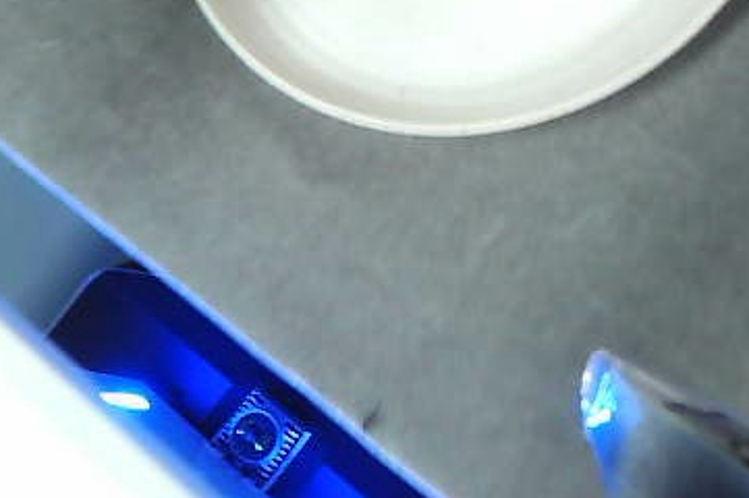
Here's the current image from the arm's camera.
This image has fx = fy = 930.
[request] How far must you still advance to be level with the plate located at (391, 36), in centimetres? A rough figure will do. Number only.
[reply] 21
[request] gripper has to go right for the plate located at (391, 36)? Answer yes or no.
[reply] Yes
